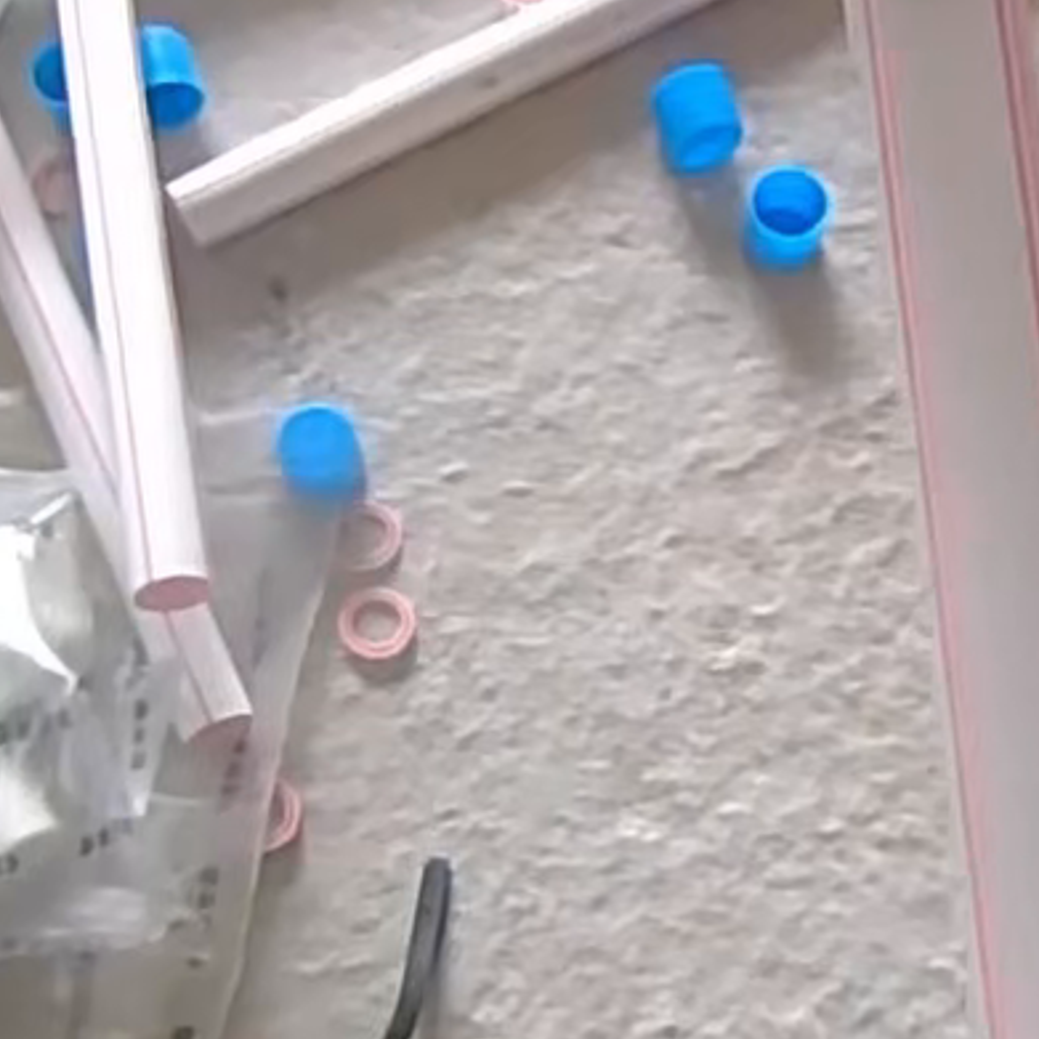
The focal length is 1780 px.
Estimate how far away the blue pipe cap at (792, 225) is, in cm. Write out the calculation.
Edge pixels: (787, 164), (787, 272)
Actual size ≈ 3.1 cm
Size in the image = 272 - 164 = 108 px
Depth = focal length × actual size / size in the image = 1780 × 3.1 / 108 = 51.1 cm
